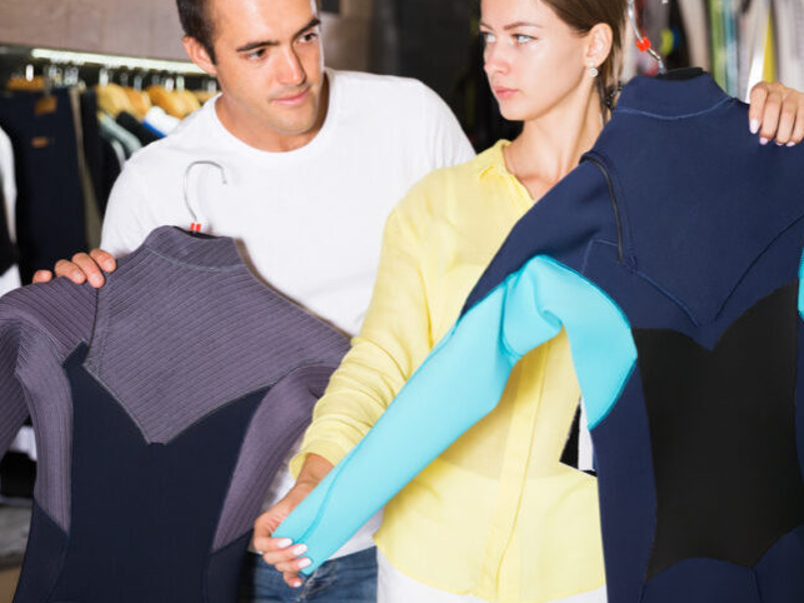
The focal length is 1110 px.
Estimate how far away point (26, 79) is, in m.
2.645
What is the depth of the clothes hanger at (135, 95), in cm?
273.0
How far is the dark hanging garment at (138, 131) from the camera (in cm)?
263.5
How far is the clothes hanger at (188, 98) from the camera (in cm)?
280.5
